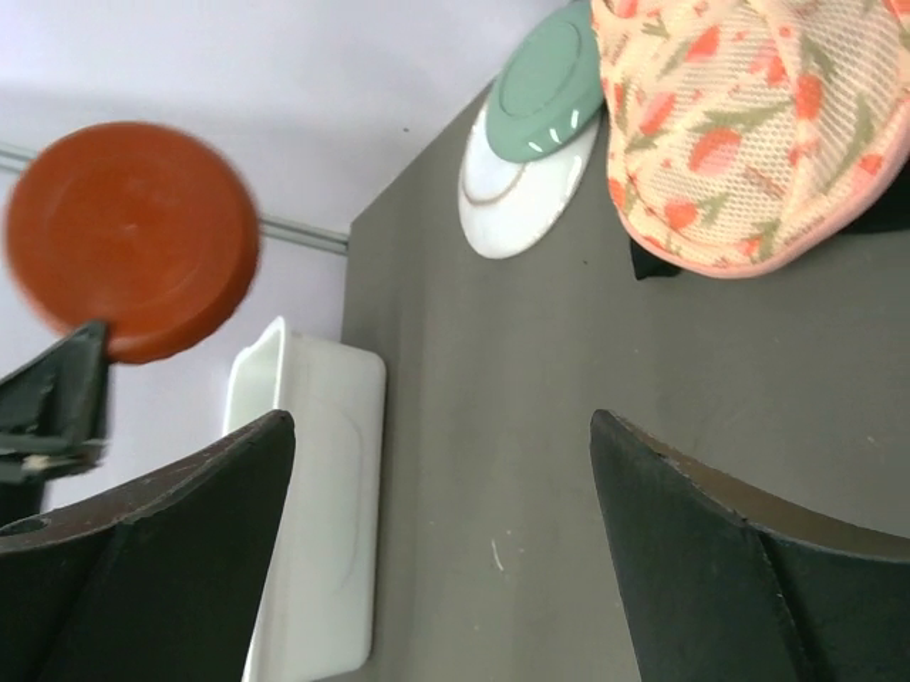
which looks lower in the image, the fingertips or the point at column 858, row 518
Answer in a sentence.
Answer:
The point at column 858, row 518 is lower in the image.
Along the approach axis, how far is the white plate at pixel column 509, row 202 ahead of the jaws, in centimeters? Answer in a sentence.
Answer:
The axial distance from the jaws to the white plate at pixel column 509, row 202 is 34.9 centimetres.
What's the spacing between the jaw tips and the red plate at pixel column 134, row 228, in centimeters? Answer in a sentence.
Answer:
Distance from the claw tips to the red plate at pixel column 134, row 228 is estimated at 32.5 centimetres.
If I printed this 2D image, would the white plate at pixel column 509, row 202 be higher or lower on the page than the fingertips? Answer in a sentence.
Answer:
In the 2D image, the white plate at pixel column 509, row 202 appears higher than the fingertips.
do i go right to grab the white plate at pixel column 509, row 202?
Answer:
Yes
